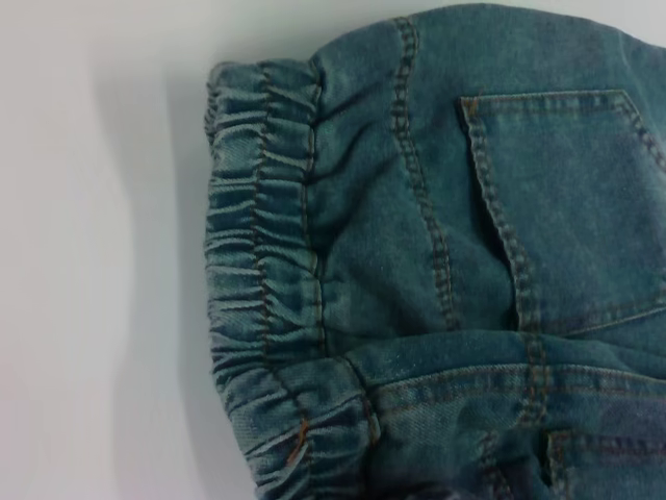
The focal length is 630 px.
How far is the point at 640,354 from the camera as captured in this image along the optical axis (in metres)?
0.299

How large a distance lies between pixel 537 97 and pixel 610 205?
66 mm

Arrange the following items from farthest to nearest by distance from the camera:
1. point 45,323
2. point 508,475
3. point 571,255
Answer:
point 571,255 → point 508,475 → point 45,323

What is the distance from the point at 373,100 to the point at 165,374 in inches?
5.38

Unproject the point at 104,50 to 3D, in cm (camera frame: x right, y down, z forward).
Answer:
(-8.0, -7.3, 23.0)

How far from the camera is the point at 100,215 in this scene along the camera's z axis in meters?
0.215

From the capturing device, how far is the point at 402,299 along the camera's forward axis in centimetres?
25.0

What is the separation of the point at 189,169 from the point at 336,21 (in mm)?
102

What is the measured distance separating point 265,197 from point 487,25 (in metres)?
0.150

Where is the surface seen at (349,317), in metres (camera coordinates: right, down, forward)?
(0.009, 0.024, 0.239)

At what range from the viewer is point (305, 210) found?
0.794ft

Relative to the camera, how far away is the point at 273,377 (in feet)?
0.718

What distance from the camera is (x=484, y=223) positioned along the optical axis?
0.939 ft

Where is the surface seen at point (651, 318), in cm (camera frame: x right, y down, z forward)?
(15.9, 3.2, 31.3)

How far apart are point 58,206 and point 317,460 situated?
120 millimetres

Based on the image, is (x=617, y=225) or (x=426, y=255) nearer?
(x=426, y=255)

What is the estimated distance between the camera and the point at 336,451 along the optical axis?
217 millimetres

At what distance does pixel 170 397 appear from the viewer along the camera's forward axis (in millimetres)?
210

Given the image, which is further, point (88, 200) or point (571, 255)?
point (571, 255)

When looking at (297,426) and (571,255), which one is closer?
(297,426)

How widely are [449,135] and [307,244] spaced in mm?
94

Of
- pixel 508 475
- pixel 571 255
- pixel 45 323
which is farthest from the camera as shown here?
pixel 571 255

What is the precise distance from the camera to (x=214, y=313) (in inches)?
8.66
